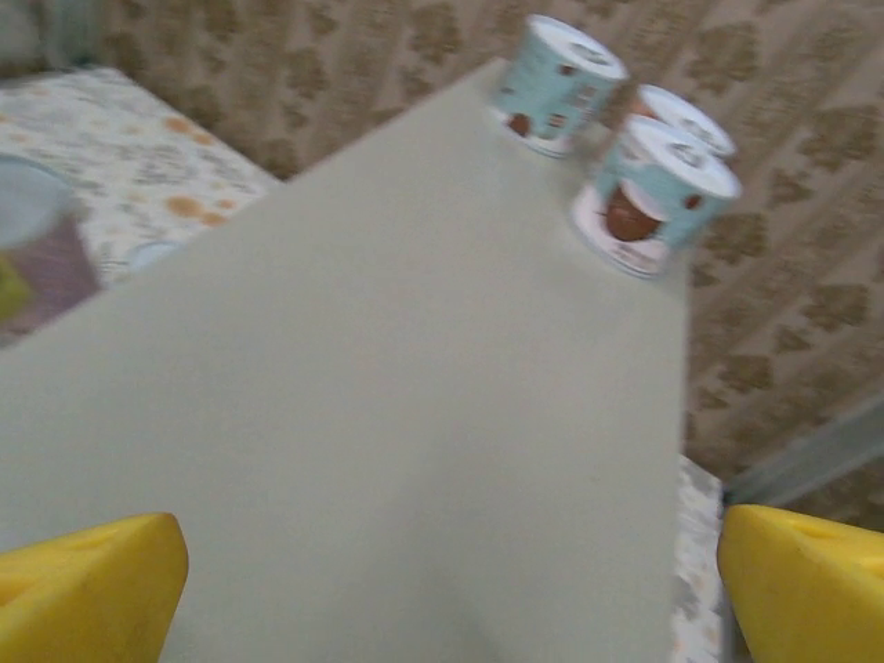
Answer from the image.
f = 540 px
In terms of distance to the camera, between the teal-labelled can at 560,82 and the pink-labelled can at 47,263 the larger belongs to the teal-labelled can.
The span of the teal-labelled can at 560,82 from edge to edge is 6.6 centimetres.
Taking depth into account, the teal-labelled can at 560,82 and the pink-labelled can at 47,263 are 30.0 centimetres apart.
